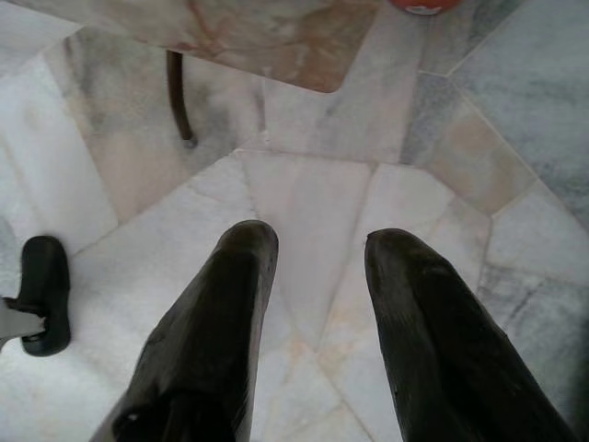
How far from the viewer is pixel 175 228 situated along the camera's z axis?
0.636 m

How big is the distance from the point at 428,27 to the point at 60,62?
64.6 cm

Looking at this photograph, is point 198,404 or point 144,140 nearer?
point 198,404

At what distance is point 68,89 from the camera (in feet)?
2.050

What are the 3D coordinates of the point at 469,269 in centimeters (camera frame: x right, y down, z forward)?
(32.2, 9.4, 67.2)

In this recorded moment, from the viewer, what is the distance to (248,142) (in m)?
0.644

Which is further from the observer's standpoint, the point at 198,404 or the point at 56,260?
the point at 56,260

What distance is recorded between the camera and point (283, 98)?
2.123ft

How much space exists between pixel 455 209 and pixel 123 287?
59.8 centimetres

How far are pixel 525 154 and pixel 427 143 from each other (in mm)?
187

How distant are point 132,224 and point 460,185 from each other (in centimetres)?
58.4

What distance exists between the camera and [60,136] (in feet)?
2.049

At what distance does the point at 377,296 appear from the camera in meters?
0.100

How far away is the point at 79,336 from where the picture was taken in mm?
628

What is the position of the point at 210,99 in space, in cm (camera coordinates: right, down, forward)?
(-14.3, -20.3, 63.9)

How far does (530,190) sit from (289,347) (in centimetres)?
52.5

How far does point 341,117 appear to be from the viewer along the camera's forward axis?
2.147ft

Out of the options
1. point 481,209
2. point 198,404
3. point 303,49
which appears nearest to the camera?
point 198,404

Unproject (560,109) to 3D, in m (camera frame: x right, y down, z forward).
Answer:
(0.498, -0.202, 0.683)

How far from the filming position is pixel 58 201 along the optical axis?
2.050 feet

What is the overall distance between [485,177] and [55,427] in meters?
0.866

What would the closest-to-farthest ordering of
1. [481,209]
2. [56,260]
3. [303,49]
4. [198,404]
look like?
[198,404], [303,49], [56,260], [481,209]

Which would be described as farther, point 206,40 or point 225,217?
point 225,217
